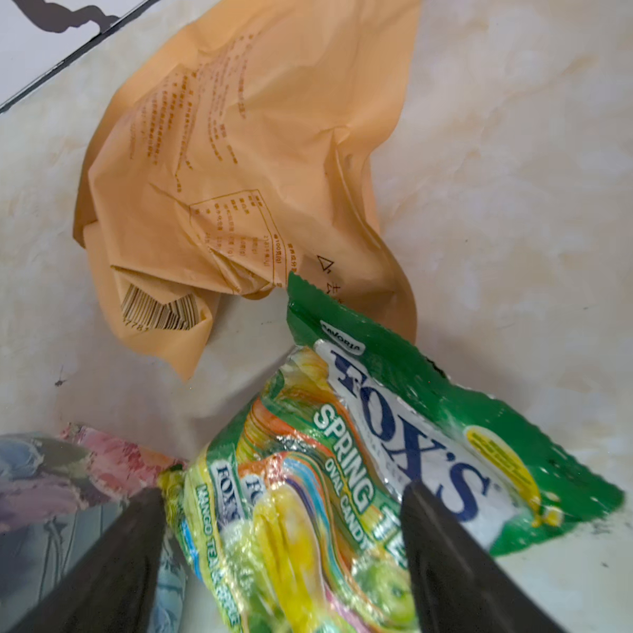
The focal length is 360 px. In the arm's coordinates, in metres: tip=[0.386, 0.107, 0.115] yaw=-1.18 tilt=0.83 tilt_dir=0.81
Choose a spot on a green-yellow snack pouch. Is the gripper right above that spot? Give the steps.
Green-yellow snack pouch: pixel (283, 512)
Going straight down, the gripper lands at: (328, 471)
Error right in the image ≈ -0.019 m
Error up in the image ≈ -0.016 m
Image right, in the arm's axes = (cos(yaw), sin(yaw)) = (cos(-1.18), sin(-1.18)) = (0.381, -0.925)
Image up, in the arm's axes = (-sin(yaw), cos(yaw)) = (0.925, 0.381)
Move = error right × image right + error up × image up = -0.019 × (0.381, -0.925) + (-0.016) × (0.925, 0.381) = (-0.022, 0.011) m
Target = tip + move = (0.386, 0.107) + (-0.022, 0.011) = (0.364, 0.118) m
Distance to move = √((-0.022)² + 0.011²) = 0.025 m
Lined up (within 0.02 m)? 0.025 ≥ 0.02, so no
